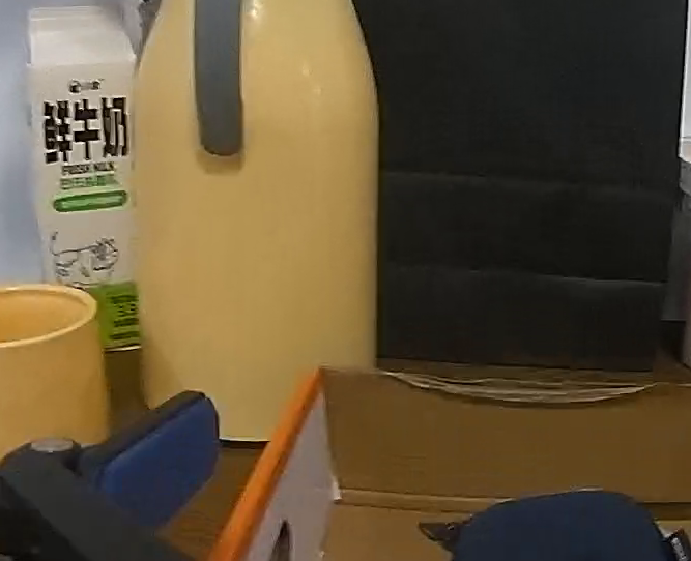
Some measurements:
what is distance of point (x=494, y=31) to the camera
47.2 cm
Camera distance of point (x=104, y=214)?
49.4 cm
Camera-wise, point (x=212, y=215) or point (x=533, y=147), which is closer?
point (x=212, y=215)
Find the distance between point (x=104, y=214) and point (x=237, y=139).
18.2 cm
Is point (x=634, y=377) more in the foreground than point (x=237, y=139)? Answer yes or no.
no
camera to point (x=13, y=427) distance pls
35.1 cm
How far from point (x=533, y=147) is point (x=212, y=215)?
22.1 cm
